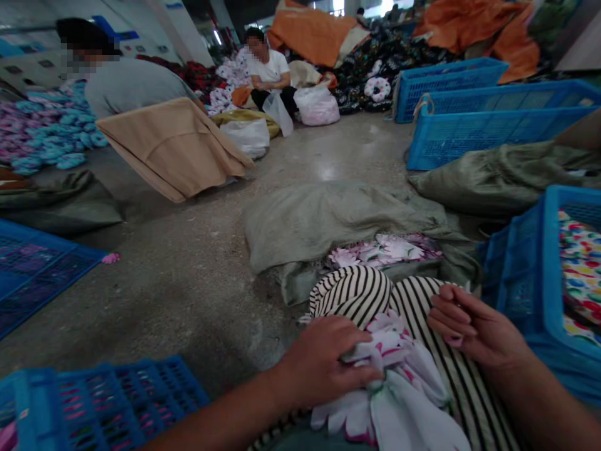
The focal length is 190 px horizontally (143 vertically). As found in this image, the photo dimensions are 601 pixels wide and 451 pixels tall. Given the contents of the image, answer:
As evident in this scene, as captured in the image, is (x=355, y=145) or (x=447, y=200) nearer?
(x=447, y=200)

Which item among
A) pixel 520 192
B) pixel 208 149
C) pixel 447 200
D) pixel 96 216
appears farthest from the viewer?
pixel 96 216

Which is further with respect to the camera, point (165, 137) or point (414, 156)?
point (414, 156)

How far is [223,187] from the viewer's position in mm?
1477

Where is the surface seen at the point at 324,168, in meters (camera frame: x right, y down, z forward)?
(0.177, -0.548, 1.357)

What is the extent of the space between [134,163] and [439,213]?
1461mm

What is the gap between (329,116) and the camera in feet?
6.009

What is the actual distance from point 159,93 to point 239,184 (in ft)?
2.327

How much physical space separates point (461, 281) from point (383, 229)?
0.297 meters

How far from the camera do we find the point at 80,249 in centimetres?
116.3

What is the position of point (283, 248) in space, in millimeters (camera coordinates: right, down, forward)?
(-56, 102, 651)

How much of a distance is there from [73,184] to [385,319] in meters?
1.919

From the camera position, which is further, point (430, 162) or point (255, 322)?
point (430, 162)

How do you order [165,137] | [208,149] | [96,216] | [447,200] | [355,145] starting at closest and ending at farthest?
[447,200], [165,137], [208,149], [96,216], [355,145]

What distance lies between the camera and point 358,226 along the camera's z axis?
0.711 metres

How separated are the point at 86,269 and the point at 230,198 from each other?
0.906 metres

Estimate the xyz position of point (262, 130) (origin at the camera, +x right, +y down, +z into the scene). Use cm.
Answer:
(-29.9, -100.5, 150.9)

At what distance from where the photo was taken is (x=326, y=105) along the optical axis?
1.790 meters

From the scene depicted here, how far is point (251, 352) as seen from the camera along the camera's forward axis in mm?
671

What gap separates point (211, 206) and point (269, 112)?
1.334m

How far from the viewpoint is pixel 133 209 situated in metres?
1.422

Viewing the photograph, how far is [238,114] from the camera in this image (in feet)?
5.545

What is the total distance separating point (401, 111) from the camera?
157.9cm
